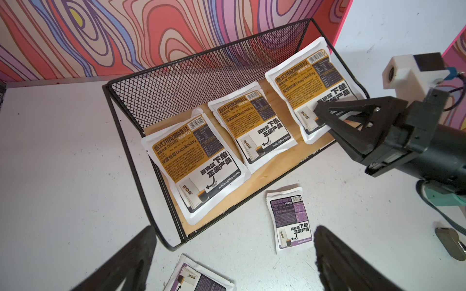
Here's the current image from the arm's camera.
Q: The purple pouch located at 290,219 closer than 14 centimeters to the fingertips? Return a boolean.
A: False
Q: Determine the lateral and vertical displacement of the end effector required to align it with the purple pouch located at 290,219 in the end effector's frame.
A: Right: 13.0 centimeters and down: 22.3 centimeters
